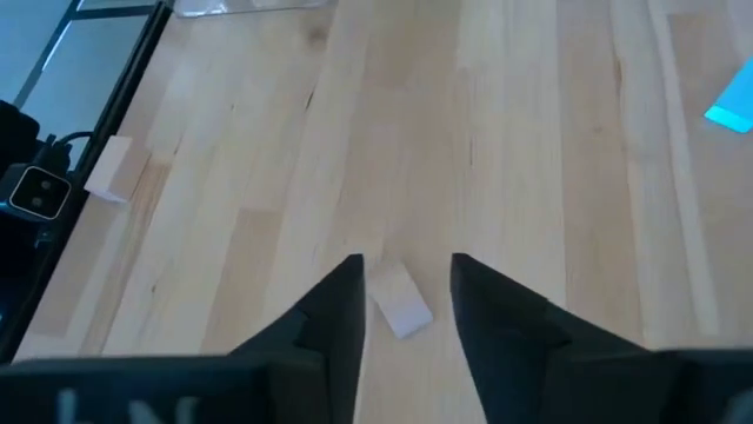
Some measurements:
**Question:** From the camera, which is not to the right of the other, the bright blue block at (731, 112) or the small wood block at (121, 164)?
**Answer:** The small wood block

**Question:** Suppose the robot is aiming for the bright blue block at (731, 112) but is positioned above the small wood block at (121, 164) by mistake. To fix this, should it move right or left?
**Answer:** Right

